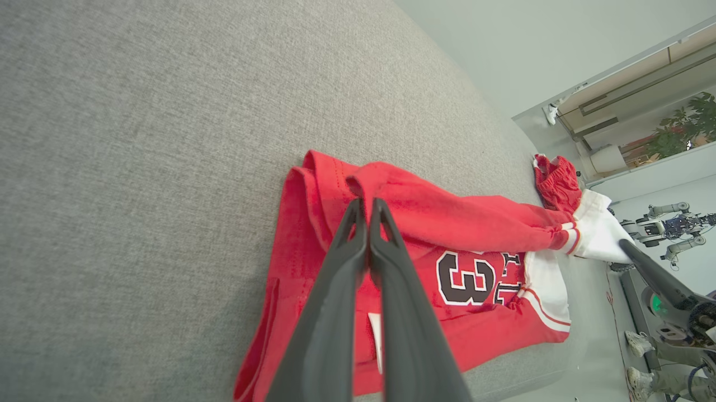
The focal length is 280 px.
Operator: Judging from the image, how far is the spot at 175,377 from the spot at 222,314, in cm?
Robot: 3.1cm.
Operator: Judging from the image, how far is the spot at 197,17 from the spot at 441,56, in cm?
Robot: 32.7cm.
Operator: Judging from the image, how far is the spot at 535,182 from the spot at 173,318, in cm?
Robot: 52.2cm.
Operator: is the spot at 535,182 more distant from the lens than the spot at 476,307
(Y/N)
Robot: Y.
Operator: Camera-to-spot at 441,56 range, in cm?
Robot: 38.0cm.
Operator: If I'm looking through this camera, how far away is the spot at 197,17, in cm?
Robot: 14.6cm.
Operator: How much distance separates the camera from the spot at 175,377, in cm?
Robot: 11.5cm.
